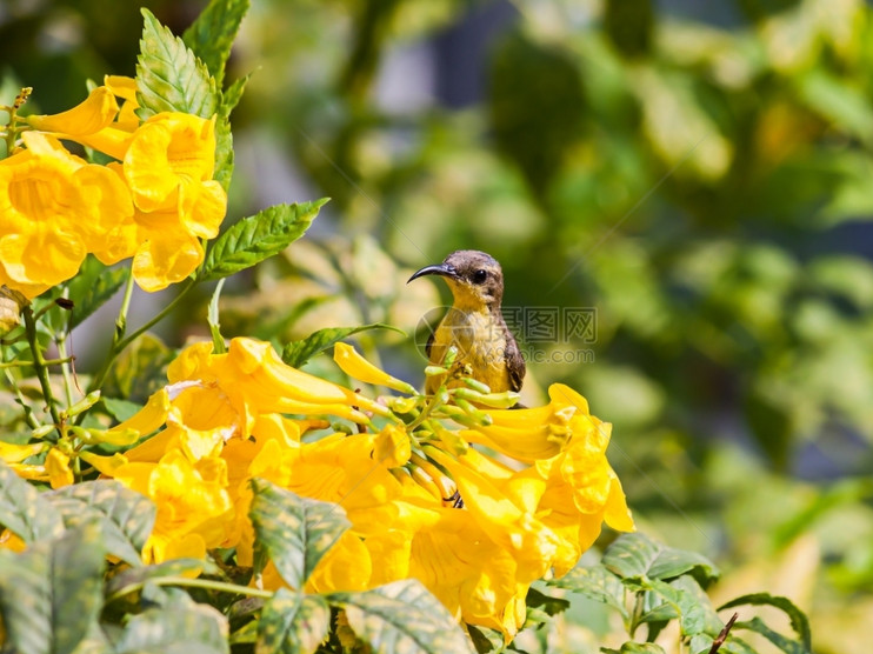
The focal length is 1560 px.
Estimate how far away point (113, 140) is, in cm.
51.5
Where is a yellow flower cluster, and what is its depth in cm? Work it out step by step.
Location: (375, 479)
Opposite edges: (84, 455), (630, 526)
Size in the image = sqrt((630 - 84)^2 + (526 - 455)^2) = 551 px
True size: about 17.5 cm
Distance from the camera = focal length * true size / size in the image = 1560 * 17.5 / 551 = 49.5 cm
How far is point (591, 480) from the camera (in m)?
0.492
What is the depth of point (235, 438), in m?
0.503
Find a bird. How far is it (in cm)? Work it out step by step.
Location: (474, 324)
Opposite edges: (458, 251), (492, 392)
Size in the image = sqrt((492 - 458)^2 + (392 - 251)^2) = 145 px
True size: about 6.2 cm
Distance from the camera = focal length * true size / size in the image = 1560 * 6.2 / 145 = 66.7 cm
